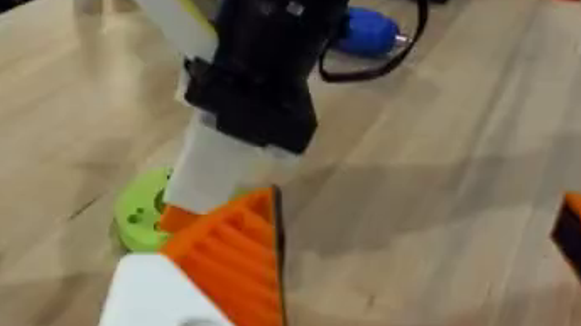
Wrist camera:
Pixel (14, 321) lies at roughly 351 mm from the camera.
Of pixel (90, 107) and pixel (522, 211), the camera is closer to pixel (522, 211).
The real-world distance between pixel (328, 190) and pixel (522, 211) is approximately 146 mm.
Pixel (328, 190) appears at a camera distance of 471 mm.
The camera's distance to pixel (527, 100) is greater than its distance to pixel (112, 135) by 90 mm.
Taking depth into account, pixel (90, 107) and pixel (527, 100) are 414 mm apart.
